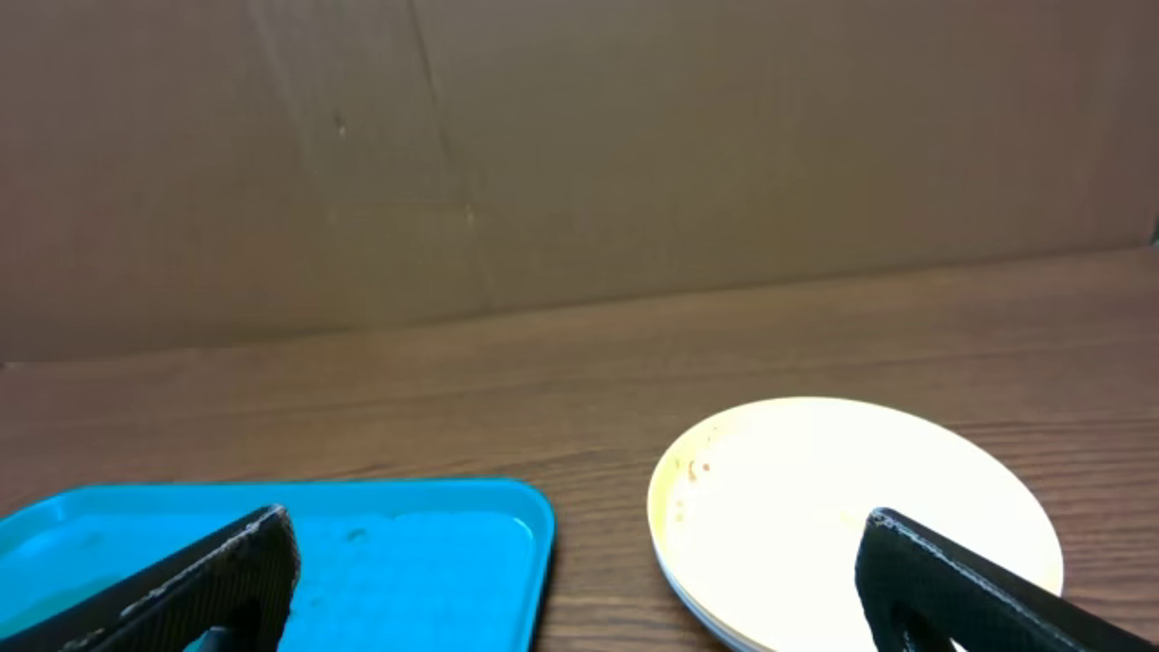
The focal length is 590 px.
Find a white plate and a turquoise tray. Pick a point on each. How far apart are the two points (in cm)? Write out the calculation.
White plate: pixel (779, 471), depth: about 34.4 cm
Turquoise tray: pixel (424, 549), depth: about 34.8 cm
Difference in the image plane: about 21.5 cm
Depth difference = 34.8 - 34.4 = 0.4 cm
Straight-line distance = sqrt(difference in the image plane^2 + depth difference^2) = sqrt(21.5^2 + 0.4^2) = 21.5 cm
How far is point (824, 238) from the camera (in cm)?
59.7
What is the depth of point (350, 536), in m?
0.368
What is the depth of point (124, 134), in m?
0.599
